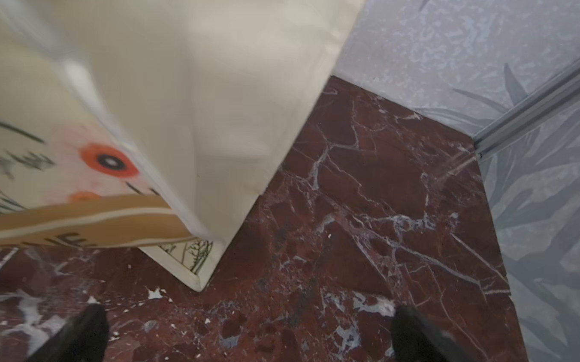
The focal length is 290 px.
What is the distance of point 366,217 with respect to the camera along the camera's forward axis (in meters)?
0.389

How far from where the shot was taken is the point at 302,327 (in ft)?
0.971

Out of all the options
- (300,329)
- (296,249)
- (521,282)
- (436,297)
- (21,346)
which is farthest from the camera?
(521,282)

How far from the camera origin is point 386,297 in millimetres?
348

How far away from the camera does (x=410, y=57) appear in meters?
0.506

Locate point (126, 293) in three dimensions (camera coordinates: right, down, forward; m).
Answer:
(-0.144, 0.091, 0.244)

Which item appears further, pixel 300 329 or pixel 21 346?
pixel 300 329

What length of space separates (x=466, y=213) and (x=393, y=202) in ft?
0.399

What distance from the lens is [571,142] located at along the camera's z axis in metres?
0.476

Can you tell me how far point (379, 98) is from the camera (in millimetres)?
521

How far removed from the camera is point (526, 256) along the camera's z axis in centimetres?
48.6

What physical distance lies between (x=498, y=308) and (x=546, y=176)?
21.9cm

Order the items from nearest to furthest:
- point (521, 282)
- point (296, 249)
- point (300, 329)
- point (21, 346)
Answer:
point (21, 346) → point (300, 329) → point (296, 249) → point (521, 282)

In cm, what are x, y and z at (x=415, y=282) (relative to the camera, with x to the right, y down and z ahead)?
(14.1, 10.7, 37.4)

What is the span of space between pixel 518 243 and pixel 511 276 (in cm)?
4.7

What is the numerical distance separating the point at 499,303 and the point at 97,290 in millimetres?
449

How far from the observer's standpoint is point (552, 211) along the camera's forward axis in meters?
0.474

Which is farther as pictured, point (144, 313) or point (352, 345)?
point (352, 345)

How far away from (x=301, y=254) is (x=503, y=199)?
0.404 m

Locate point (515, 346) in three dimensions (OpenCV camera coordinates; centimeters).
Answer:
(24.7, 17.0, 38.7)

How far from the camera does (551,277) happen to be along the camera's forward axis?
0.451 m

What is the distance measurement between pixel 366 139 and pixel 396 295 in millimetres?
207
